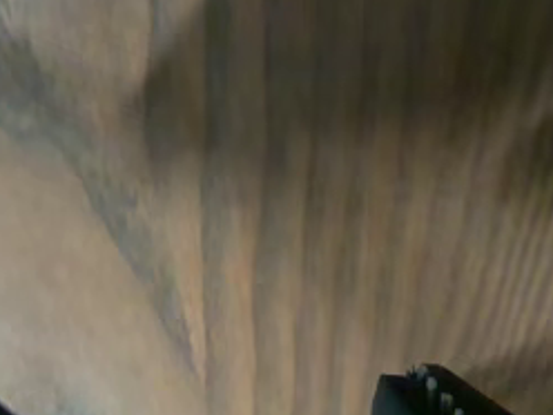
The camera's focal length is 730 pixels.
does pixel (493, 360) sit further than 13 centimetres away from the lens yes
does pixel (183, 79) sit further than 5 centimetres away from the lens yes
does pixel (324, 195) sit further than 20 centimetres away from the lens no
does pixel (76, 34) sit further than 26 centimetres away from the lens no
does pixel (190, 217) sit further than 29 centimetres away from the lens no
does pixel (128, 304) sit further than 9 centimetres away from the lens yes
